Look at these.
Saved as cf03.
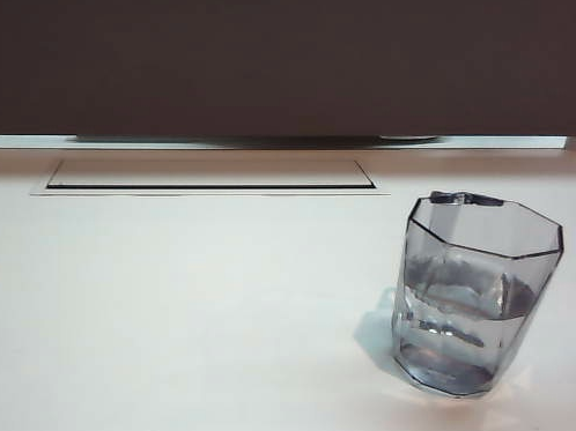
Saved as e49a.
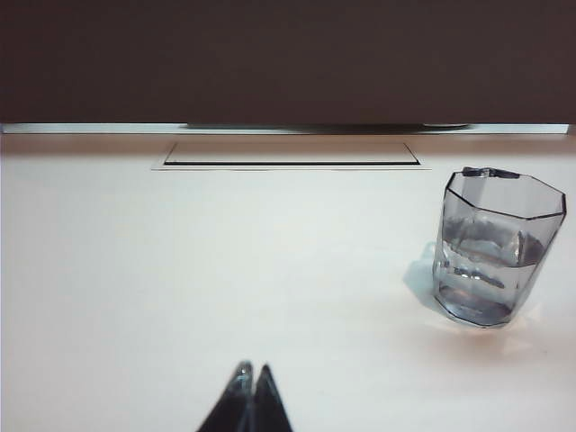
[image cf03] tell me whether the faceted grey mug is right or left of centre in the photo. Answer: right
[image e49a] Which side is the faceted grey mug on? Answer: right
